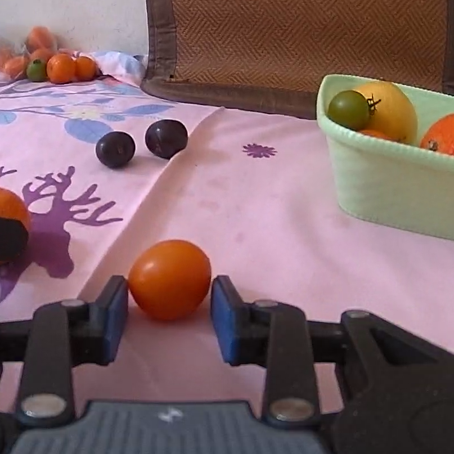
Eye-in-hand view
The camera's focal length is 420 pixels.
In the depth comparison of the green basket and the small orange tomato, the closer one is the small orange tomato.
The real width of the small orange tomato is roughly 0.029 metres.
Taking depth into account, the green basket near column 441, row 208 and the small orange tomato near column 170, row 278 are 0.156 metres apart.
